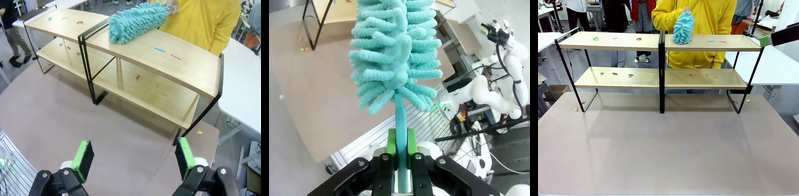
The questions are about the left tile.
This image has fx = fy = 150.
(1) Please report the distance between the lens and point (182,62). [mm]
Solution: 374 mm
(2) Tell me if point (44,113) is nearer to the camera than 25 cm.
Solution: no
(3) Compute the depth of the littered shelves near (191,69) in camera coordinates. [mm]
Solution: 363 mm
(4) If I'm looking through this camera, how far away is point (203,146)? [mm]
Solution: 583 mm
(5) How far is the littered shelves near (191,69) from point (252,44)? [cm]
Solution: 293.4 cm
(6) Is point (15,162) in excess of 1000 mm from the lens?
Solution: no
